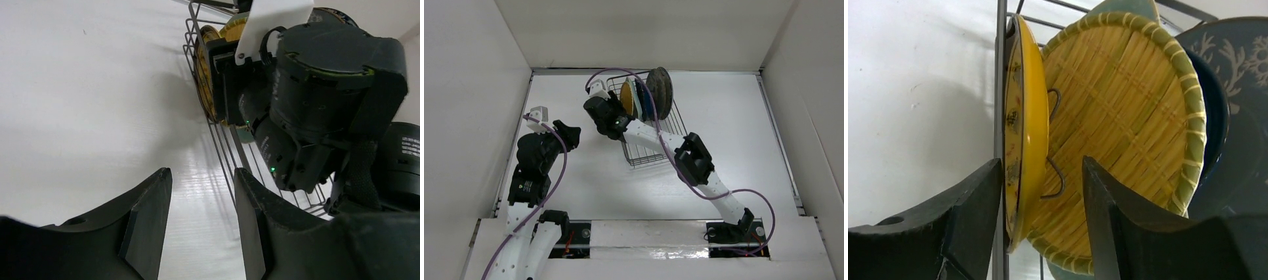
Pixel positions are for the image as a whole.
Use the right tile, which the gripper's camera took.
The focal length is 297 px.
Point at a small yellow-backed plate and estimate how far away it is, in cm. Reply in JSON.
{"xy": [1022, 132], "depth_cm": 12.8}
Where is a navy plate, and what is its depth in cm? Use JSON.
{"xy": [1214, 121], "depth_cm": 18.9}
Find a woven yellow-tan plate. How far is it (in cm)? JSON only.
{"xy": [1126, 109], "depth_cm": 18.5}
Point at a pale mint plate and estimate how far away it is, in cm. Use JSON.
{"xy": [1130, 1], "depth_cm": 20.6}
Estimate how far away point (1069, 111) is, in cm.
22.7
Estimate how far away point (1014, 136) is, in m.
0.140
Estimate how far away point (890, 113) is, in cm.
24.4
